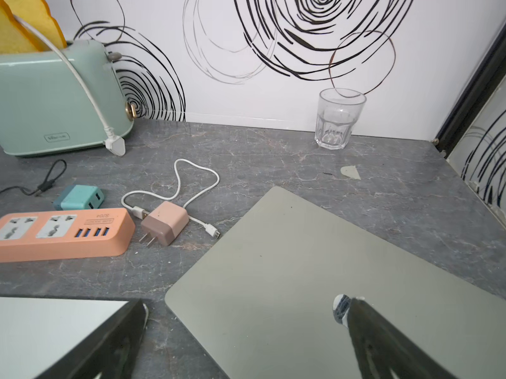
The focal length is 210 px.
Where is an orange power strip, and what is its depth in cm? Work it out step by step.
Location: (69, 234)
Edges: (54, 211), (57, 258)
Size in pixels = sqrt((57 - 54)^2 + (258 - 211)^2) = 47 px
True size: about 5.8 cm
Depth = focal length * true size / size in pixels = 210 * 5.8 / 47 = 25.9 cm
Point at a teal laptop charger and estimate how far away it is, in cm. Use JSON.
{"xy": [80, 197], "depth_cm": 30.2}
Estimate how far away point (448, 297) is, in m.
0.215
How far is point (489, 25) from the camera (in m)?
0.364
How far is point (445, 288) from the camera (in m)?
0.222
